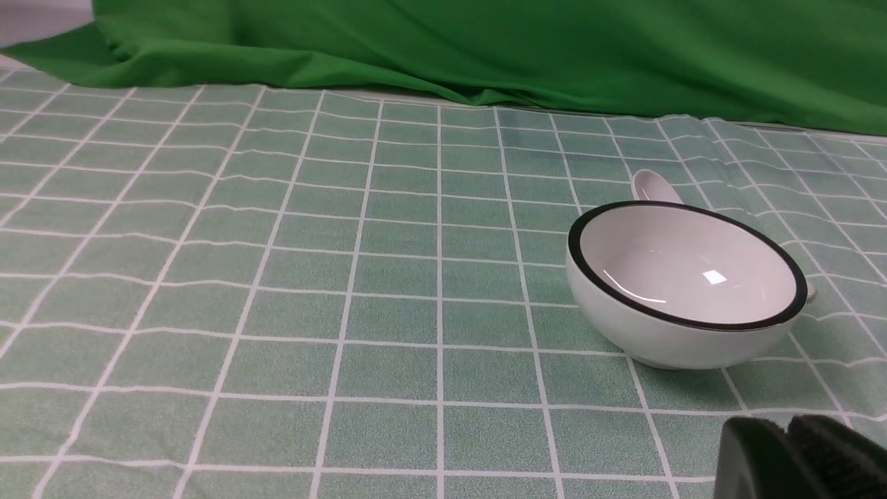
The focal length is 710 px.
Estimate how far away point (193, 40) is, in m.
0.57
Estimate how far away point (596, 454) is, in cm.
29.9
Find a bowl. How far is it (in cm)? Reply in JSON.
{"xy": [687, 287], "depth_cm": 37.1}
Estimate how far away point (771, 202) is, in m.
0.52
